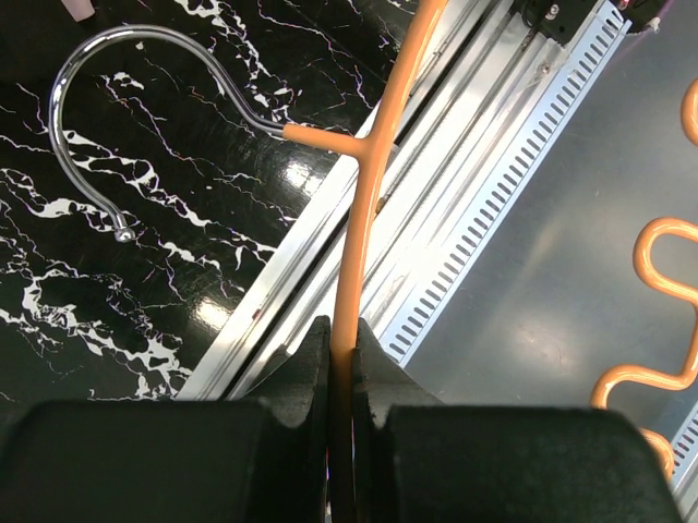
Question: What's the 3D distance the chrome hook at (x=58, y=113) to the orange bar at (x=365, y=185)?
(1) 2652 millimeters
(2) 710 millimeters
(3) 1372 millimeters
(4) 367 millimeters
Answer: 4

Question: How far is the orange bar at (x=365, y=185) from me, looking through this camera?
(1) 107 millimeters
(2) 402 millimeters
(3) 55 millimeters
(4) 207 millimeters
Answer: 1

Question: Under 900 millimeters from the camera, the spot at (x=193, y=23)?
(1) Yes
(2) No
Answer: 1

